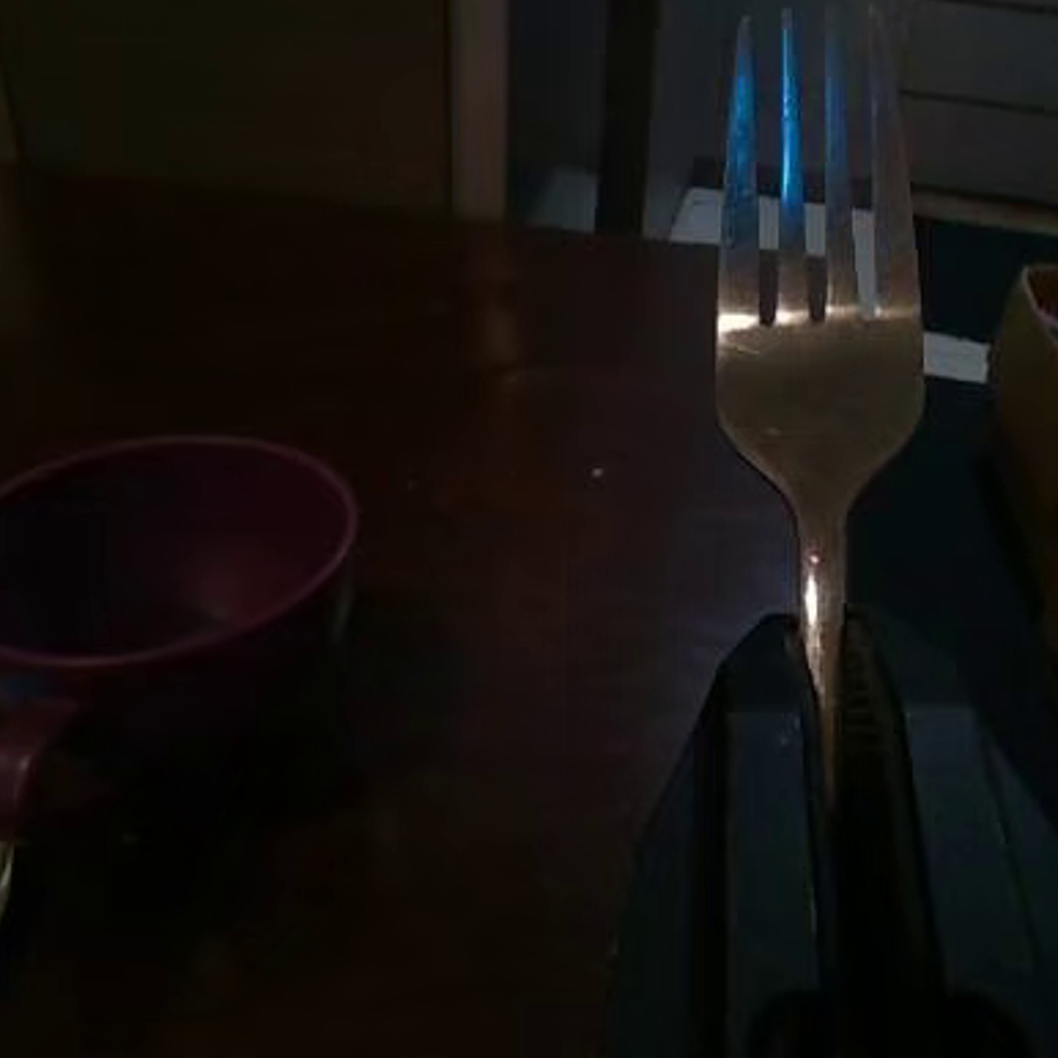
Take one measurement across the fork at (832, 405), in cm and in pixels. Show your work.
Real size ≈ 2.2 cm
Endpoints: (719, 405), (919, 405)
Size in pixels = 919 - 719 = 200 px
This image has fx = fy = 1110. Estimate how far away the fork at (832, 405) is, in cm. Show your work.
Depth = focal length × real size / size in pixels = 1110 × 2.2 / 200 = 12.2 cm
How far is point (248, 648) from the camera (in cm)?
24.2
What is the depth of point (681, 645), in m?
0.345
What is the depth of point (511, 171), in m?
1.067
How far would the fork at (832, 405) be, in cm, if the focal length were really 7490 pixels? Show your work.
Depth = focal length × real size / size in pixels = 7490 × 2.2 / 200 = 82.4 cm
